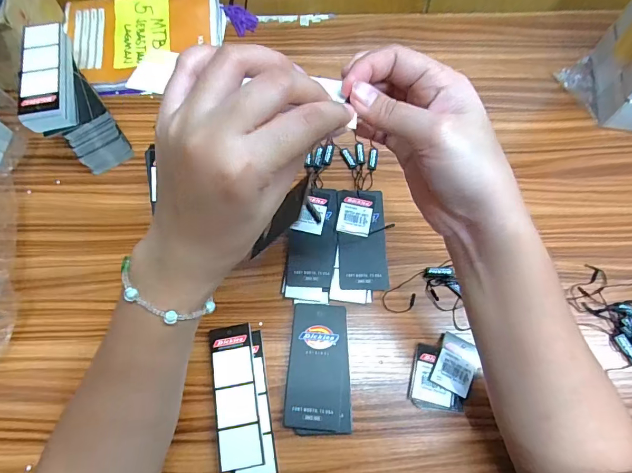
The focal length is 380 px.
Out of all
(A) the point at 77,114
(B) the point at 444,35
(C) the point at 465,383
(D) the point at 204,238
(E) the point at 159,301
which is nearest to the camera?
(D) the point at 204,238

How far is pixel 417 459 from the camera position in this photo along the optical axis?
329 mm

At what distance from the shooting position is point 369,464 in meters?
0.328

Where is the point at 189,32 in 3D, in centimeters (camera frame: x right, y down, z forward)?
(-16.7, -27.0, 50.0)

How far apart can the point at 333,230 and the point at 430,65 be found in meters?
0.217

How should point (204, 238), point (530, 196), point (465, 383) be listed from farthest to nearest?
point (530, 196) > point (465, 383) > point (204, 238)

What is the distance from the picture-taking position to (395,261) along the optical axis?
39.6 centimetres

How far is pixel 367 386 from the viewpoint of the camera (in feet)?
1.155

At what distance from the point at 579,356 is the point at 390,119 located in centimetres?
19.1

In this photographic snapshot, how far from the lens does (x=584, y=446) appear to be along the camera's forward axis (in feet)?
0.788

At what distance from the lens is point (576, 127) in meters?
0.455

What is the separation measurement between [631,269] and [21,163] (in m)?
0.680

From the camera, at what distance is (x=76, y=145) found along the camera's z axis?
394mm

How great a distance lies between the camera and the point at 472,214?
202 millimetres

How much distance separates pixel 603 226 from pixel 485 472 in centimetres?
28.7

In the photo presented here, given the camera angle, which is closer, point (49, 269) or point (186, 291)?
point (186, 291)

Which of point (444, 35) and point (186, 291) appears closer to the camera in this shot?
point (186, 291)

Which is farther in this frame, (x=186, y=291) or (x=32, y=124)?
(x=32, y=124)

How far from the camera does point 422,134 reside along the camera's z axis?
193mm

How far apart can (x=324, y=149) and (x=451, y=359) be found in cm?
26.5

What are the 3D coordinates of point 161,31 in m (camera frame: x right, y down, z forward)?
(-0.205, -0.273, 0.505)

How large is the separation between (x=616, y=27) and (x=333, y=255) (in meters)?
0.441

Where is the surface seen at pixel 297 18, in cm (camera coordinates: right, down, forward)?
(-2.6, -30.7, 53.2)
